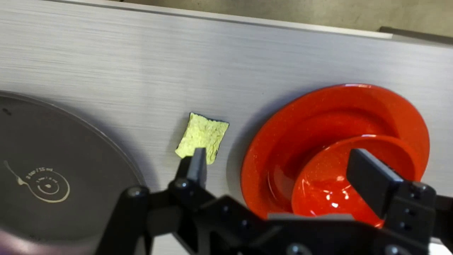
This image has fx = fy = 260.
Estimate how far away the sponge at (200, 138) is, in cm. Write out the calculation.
True span ~ 4.7 cm
Edges: (184, 132), (219, 146)
Span in pixels = sqrt((219 - 184)**2 + (146 - 132)**2) = 38 px
Distance = focal length * true span / span in pixels = 260 * 4.7 / 38 = 32.2 cm
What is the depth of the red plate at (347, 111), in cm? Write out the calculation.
True span ~ 23.9 cm
Edges: (241, 170), (420, 115)
Span in pixels = sqrt((420 - 241)**2 + (170 - 115)**2) = 187 px
Distance = focal length * true span / span in pixels = 260 * 23.9 / 187 = 33.2 cm
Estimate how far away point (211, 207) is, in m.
0.095
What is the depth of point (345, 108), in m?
0.331
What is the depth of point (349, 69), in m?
0.321
